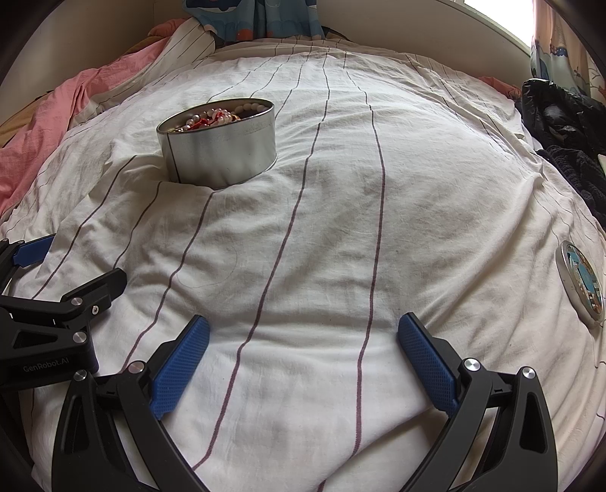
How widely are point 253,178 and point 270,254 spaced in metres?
0.065

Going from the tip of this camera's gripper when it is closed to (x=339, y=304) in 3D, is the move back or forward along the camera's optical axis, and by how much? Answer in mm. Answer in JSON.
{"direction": "back", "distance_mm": 18}

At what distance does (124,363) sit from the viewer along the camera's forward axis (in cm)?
7.7

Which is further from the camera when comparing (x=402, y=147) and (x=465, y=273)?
(x=402, y=147)

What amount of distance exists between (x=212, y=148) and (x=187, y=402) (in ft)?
0.482

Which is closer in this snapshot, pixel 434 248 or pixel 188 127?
pixel 434 248

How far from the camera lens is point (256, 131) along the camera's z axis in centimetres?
14.5

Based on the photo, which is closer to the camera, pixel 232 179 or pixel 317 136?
pixel 232 179

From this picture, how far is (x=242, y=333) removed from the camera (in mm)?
105

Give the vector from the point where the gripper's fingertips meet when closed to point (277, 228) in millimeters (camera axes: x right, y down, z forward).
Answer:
(-16, -51, 3)

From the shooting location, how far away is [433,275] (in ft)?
0.380

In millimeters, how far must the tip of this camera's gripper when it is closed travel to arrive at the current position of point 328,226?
54

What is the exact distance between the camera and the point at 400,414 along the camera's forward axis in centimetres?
7.0

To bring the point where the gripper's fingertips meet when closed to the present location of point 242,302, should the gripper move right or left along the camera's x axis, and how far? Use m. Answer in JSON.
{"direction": "left", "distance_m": 0.032}

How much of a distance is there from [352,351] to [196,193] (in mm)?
132

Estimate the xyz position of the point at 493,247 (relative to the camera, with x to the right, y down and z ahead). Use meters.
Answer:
(0.128, -0.004, 0.119)

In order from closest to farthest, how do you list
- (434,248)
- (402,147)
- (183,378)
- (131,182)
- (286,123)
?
(183,378)
(434,248)
(131,182)
(402,147)
(286,123)

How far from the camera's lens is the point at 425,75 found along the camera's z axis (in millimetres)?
471

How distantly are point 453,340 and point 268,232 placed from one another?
114 millimetres

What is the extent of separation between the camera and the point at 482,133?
32.6 centimetres

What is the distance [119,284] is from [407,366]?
0.532ft

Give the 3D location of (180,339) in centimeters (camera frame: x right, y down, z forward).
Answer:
(-5.2, 3.6, 8.3)

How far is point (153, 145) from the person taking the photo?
186 millimetres

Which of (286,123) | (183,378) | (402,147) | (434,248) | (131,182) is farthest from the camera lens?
(286,123)

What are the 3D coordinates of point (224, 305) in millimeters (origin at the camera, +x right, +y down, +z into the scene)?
(-41, 26, 111)

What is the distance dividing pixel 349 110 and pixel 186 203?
0.703 feet

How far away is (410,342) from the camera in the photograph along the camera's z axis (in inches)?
3.58
